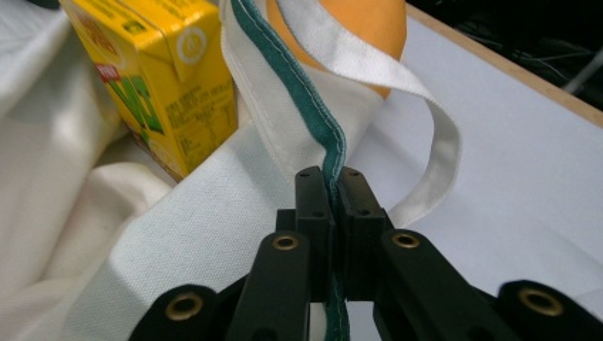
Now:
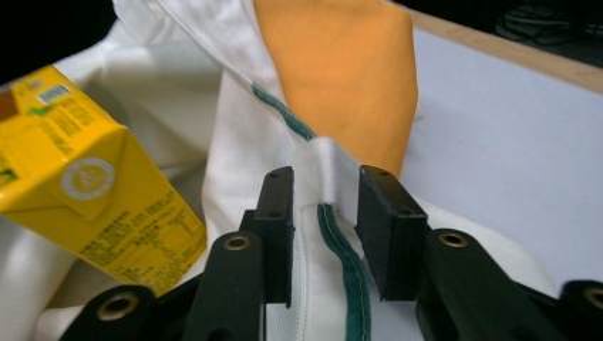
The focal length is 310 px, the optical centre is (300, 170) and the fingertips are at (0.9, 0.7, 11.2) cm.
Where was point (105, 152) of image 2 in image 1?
[206, 27]
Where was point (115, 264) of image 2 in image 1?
[180, 131]
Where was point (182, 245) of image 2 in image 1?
[222, 132]
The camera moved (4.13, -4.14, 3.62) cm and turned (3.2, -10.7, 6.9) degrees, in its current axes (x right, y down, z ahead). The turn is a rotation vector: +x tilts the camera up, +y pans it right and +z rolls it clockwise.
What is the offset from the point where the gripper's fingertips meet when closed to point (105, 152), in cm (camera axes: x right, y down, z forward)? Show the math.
In image 1: (206, 27)
Lens distortion: small
With the camera's turn undone = (206, 27) rotated by (-3.2, 10.7, -6.9) degrees = (254, 61)
Parallax in x = 254 - 105 = 149 px
Pixels from centre = 254 - 300 = -46 px
Depth = (focal length * move right - pixels from centre * move ahead) / parallax = (310 * 4.13 - (-46) * 3.62) / 149 = (1280.3 - (-166.52)) / 149 = 1446.82 / 149 = 9.7 cm
Right of the camera = (x - centre x) * depth / focal length = (105 - 300) * 9.7 / 310 = -6.1 cm
Down from the camera = (y - centre y) * depth / focal length = (152 - 170) * 9.7 / 310 = -0.6 cm
Offset = (right, down, depth) - fingertips = (-6.1, -0.6, 9.7) - (0.9, 0.7, 11.2) = (-7.0, -1.3, -1.5) cm
Between the fingers? no
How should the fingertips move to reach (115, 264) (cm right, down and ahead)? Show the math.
In image 1: (180, 131)
Lens distortion: small
With the camera's turn undone = (180, 131) rotated by (-3.2, 10.7, -6.9) degrees = (240, 161)
Parallax in x = 240 - 115 = 125 px
Pixels from centre = 240 - 300 = -60 px
Depth = (focal length * move right - pixels from centre * move ahead) / parallax = (310 * 4.13 - (-60) * 3.62) / 125 = (1280.3 - (-217.2)) / 125 = 1497.5 / 125 = 12.0 cm
Right of the camera = (x - centre x) * depth / focal length = (115 - 300) * 12.0 / 310 = -7.2 cm
Down from the camera = (y - centre y) * depth / focal length = (264 - 170) * 12.0 / 310 = 3.6 cm
Offset = (right, down, depth) - fingertips = (-7.2, 3.6, 12.0) - (0.9, 0.7, 11.2) = (-8.1, 2.9, 0.8) cm
Between the fingers? no
